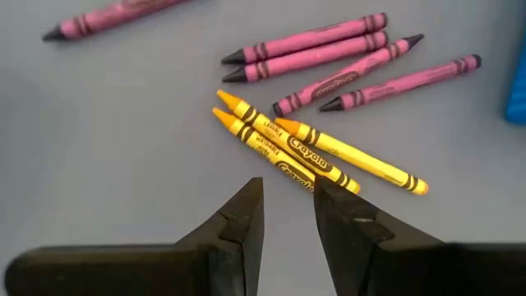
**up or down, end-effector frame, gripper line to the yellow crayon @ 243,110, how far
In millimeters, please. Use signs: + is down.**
-23

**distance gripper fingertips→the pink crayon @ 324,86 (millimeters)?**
67

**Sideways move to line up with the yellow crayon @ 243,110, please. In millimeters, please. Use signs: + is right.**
-20

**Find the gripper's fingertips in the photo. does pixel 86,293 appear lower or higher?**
lower

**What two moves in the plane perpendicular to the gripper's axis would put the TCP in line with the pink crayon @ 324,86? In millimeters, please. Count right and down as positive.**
[23, -35]

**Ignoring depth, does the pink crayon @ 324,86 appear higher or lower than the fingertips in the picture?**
higher

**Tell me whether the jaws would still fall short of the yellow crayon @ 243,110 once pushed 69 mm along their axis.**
no

